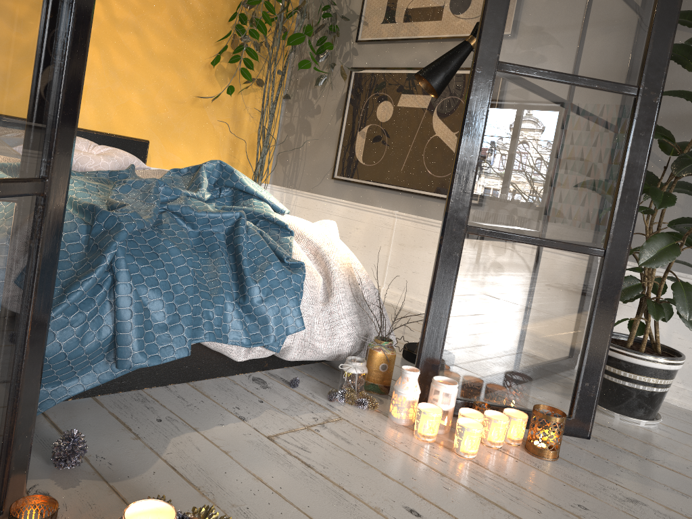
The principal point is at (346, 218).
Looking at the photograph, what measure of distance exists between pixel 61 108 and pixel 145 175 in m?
1.71

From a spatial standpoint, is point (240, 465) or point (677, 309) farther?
point (677, 309)

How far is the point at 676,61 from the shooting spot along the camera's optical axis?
2.33m

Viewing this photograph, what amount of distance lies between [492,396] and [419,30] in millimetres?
2585

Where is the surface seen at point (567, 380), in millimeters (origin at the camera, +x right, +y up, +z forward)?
(768, -560, 2074)

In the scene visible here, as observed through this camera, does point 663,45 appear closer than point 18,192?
No

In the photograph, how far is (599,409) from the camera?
7.94 feet

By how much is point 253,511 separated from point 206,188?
1.41 metres

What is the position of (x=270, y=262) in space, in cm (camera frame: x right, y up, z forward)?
(-26, -15, 205)

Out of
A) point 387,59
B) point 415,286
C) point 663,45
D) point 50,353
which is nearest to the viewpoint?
point 50,353

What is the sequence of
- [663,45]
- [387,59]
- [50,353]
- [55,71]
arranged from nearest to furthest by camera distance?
[55,71]
[50,353]
[663,45]
[387,59]

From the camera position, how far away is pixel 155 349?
1.68m

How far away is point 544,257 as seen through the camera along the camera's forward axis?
204cm

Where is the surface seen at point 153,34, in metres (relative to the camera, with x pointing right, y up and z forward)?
(-1.26, 1.21, 3.92)

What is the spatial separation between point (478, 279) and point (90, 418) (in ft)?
4.16

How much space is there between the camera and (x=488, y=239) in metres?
2.04

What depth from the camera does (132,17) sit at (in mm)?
3804

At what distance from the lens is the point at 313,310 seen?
83.4 inches

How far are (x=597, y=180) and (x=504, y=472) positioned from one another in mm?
991

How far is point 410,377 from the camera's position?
194cm

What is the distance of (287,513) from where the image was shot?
1.34 meters

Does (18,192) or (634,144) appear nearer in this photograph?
(18,192)

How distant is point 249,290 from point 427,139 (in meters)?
2.14
